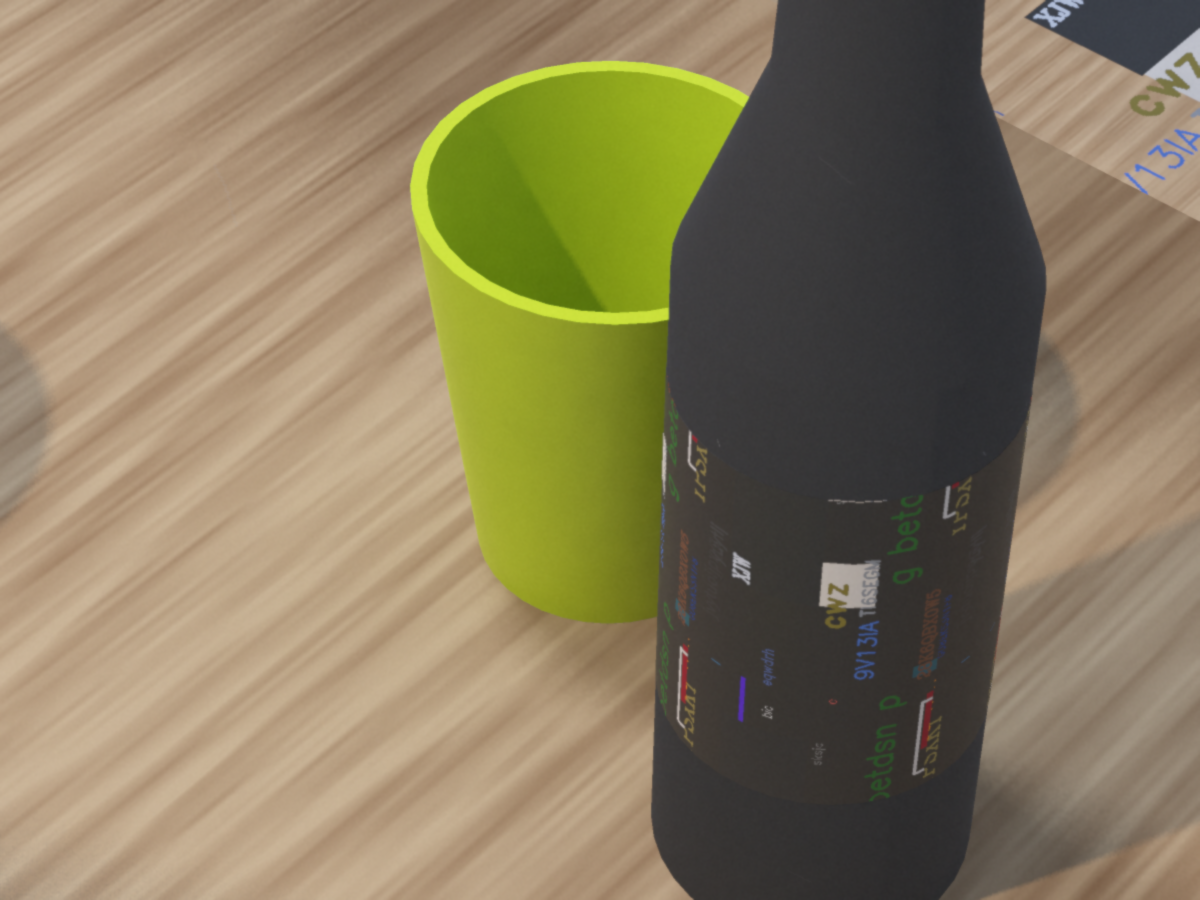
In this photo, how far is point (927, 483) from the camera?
1.762 feet

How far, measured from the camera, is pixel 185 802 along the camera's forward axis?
2.100 ft

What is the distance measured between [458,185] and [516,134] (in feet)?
0.055

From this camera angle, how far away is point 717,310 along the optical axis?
0.527 meters

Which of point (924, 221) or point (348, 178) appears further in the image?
point (348, 178)

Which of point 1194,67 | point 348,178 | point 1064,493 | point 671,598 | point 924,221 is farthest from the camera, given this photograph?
point 1194,67

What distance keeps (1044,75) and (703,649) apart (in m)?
1.389

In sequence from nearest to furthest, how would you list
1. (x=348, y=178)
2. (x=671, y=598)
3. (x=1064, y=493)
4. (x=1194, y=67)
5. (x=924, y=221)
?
(x=924, y=221), (x=671, y=598), (x=1064, y=493), (x=348, y=178), (x=1194, y=67)

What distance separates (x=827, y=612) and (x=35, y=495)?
209 millimetres

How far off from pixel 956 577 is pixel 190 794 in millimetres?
165

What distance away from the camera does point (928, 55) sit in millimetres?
495

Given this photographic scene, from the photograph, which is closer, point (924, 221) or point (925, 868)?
point (924, 221)

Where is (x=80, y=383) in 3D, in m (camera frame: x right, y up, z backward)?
(-0.110, 0.014, -0.721)

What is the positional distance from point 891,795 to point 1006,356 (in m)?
0.098

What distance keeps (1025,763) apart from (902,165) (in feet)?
0.591

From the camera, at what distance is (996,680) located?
2.179 feet

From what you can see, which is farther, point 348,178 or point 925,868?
point 348,178

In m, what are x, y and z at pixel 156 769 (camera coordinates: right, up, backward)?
(-0.084, -0.061, -0.646)

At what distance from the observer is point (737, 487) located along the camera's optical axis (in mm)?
544

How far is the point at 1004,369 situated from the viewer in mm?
530

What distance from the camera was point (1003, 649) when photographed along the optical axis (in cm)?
67.0

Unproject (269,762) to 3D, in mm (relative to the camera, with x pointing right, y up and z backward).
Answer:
(-63, -59, -647)

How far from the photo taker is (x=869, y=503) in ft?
1.763
